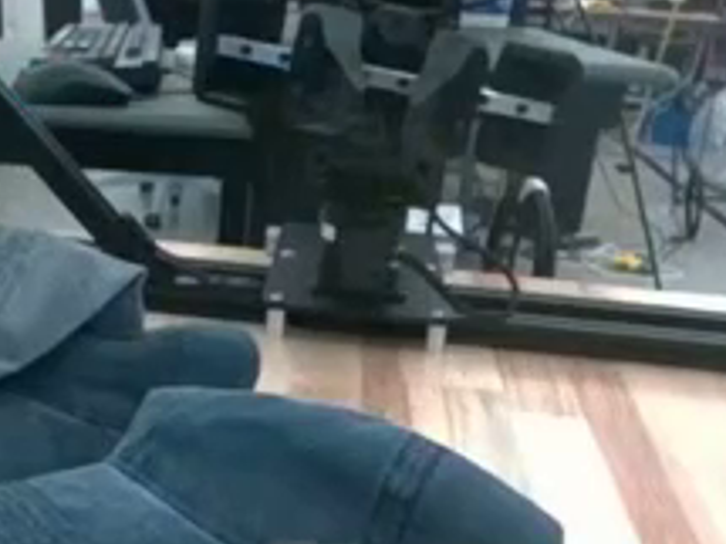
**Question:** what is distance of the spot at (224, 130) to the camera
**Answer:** 1149 millimetres

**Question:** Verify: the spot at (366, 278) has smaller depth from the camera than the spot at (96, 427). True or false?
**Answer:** false

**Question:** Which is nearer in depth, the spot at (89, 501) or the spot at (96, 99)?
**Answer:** the spot at (89, 501)

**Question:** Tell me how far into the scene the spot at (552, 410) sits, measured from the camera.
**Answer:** 673 millimetres

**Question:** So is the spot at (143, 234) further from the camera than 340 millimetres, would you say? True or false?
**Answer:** true

